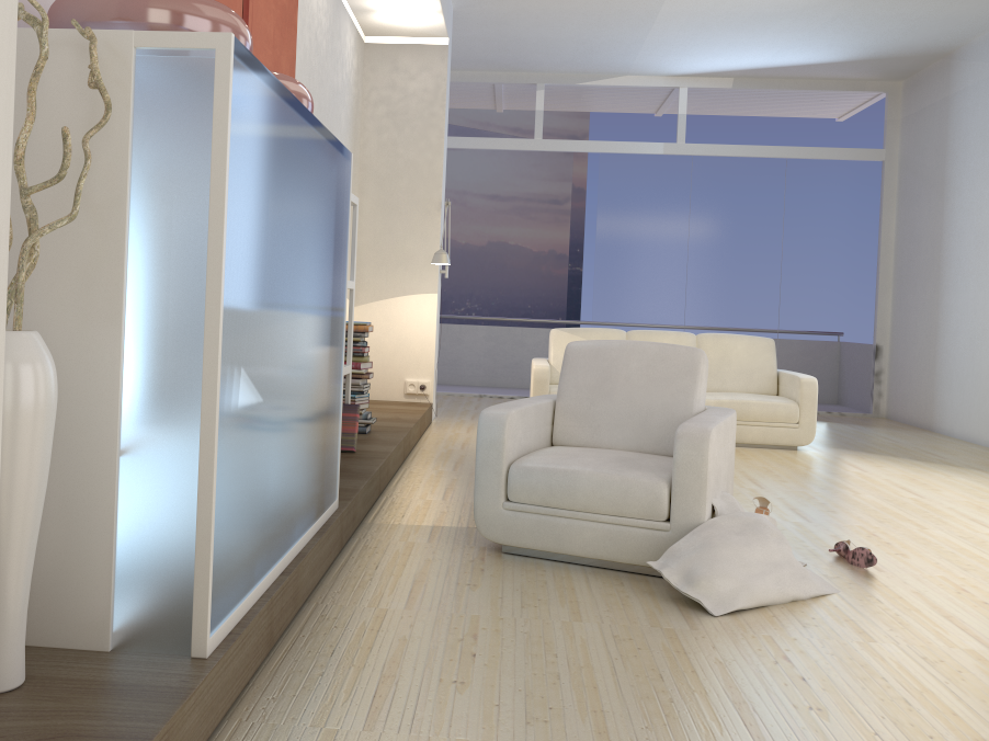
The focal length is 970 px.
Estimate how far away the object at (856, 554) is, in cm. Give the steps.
Edge pixels: (833, 546), (876, 562)
Actual size ~ 18.8 cm
Apparent size = sqrt((876 - 833)**2 + (562 - 546)**2) = 46 px
Depth = focal length * actual size / apparent size = 970 * 18.8 / 46 = 396.4 cm
